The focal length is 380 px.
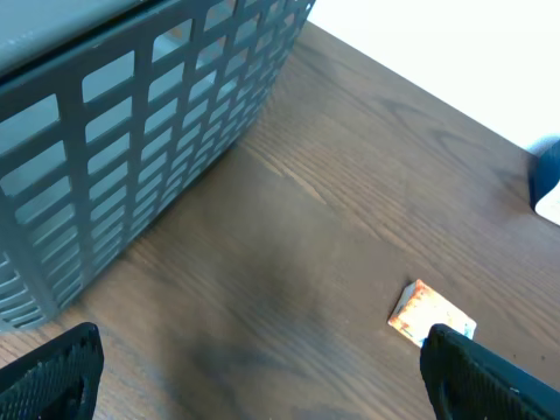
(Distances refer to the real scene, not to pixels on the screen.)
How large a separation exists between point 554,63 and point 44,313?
2.192 ft

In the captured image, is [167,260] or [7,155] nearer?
[7,155]

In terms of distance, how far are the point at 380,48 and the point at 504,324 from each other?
44.0 cm

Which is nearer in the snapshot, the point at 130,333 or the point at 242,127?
the point at 130,333

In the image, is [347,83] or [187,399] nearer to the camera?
[187,399]

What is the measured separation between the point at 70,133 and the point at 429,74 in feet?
1.978

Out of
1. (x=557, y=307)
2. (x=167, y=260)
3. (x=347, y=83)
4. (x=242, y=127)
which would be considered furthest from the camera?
(x=347, y=83)

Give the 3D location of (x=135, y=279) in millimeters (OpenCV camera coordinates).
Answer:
(-127, 61, 326)

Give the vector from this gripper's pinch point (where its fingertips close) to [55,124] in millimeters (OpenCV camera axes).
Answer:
(-71, -63, 30)

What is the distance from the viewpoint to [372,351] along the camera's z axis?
365 millimetres

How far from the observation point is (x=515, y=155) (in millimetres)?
616

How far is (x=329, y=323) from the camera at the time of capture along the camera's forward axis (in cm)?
36.5

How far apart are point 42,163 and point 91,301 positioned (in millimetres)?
197

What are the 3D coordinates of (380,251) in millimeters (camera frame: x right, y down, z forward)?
(112, 46, 430)

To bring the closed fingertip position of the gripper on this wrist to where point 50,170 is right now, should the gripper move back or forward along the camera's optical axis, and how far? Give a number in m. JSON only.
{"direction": "forward", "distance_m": 0.046}

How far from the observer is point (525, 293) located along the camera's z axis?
468 millimetres

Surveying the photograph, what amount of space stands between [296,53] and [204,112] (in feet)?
1.235

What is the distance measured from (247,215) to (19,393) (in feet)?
1.106

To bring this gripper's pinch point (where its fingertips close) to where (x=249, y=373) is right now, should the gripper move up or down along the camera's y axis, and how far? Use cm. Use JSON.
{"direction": "down", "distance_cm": 10.4}

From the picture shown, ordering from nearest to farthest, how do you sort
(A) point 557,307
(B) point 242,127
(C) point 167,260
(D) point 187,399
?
(D) point 187,399, (C) point 167,260, (B) point 242,127, (A) point 557,307

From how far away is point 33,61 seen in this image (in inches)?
3.30

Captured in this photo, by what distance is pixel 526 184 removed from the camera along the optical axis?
0.586m

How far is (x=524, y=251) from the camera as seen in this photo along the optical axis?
1.662 feet

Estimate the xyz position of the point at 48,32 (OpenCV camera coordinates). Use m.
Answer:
(-0.050, -0.039, 0.079)

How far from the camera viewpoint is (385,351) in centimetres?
36.9

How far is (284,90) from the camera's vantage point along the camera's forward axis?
1.715 feet

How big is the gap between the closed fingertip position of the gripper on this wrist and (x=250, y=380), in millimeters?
246
